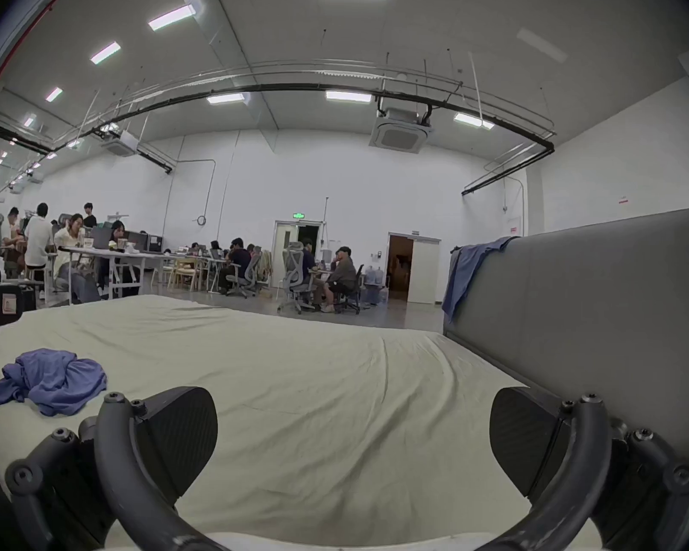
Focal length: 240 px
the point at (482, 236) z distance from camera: 7.28 meters.
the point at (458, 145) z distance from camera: 6.75 meters.
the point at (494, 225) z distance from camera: 7.25 meters.
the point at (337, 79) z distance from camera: 4.48 meters.
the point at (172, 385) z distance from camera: 0.45 meters.
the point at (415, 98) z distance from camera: 3.14 meters.
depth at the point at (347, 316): 4.37 meters.
